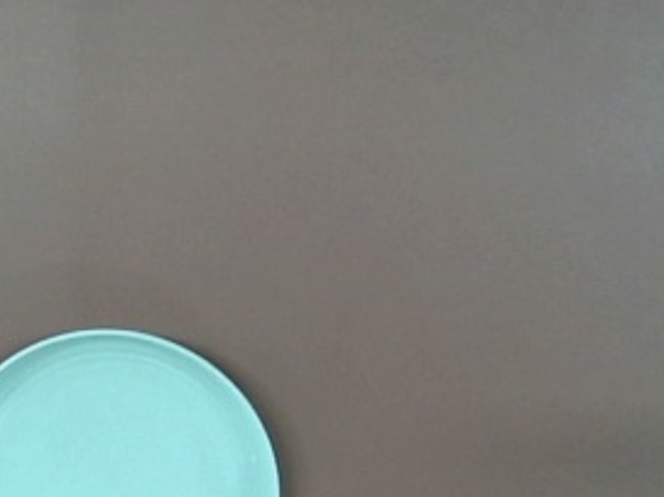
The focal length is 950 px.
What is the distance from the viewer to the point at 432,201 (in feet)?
1.837

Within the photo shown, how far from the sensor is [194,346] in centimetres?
55.4

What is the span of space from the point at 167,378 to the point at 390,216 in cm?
15.9

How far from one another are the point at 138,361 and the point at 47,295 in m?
0.067

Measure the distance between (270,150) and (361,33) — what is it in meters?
0.081

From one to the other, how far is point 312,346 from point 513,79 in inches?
7.38

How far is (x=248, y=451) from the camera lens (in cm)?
54.7

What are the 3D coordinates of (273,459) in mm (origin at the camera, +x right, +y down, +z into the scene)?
(-34, 121, 536)

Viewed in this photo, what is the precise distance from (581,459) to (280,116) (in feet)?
0.886

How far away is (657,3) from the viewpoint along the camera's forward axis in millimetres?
563

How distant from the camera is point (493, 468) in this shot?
22.48 inches

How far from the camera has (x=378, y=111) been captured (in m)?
0.555

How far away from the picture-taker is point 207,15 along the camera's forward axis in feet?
1.790

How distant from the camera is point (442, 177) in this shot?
560 mm

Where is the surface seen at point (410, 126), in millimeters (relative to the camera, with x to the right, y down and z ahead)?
(43, -67, 557)

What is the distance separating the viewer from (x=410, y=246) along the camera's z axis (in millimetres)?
561

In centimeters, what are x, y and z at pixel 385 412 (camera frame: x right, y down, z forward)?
(3.1, 9.8, 56.4)

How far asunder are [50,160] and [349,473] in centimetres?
25.5
